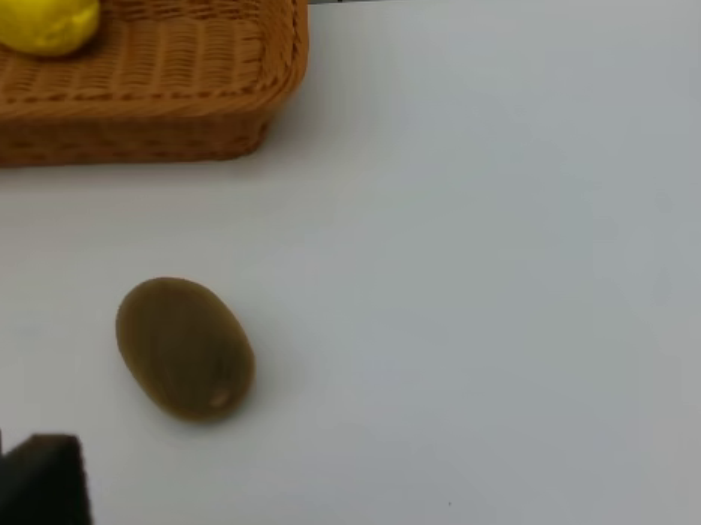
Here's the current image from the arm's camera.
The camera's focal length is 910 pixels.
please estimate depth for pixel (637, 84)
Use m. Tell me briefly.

The distance between the lens and pixel (637, 84) is 0.602 meters.

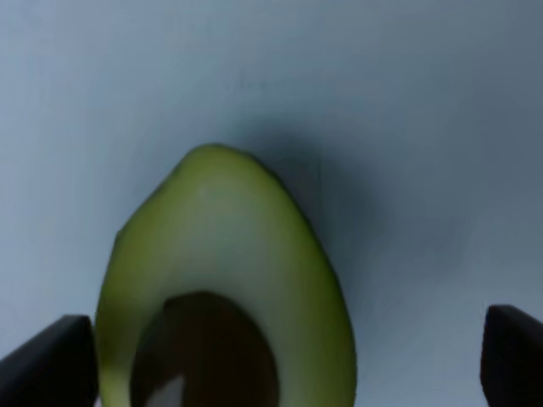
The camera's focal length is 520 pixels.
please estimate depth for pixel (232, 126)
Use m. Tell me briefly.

The distance between the lens and pixel (232, 126) is 0.145 meters.

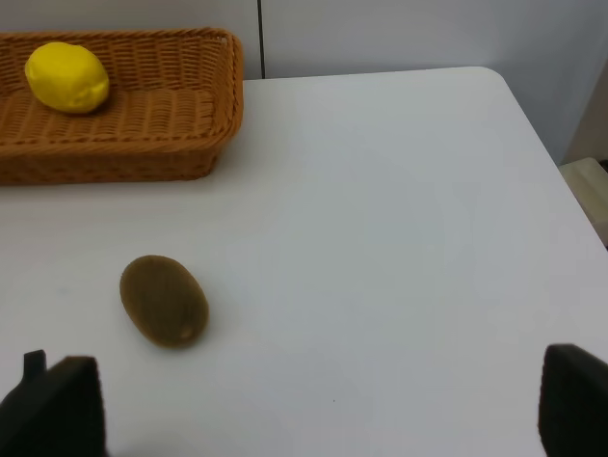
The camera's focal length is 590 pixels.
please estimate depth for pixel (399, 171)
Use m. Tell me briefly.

The distance between the lens and pixel (399, 171) is 0.569 meters.

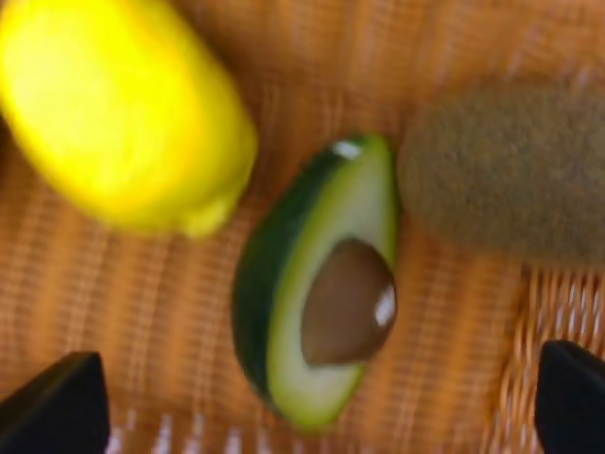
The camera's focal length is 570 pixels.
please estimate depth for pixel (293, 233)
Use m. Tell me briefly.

The distance between the lens and pixel (293, 233) is 0.180 meters.

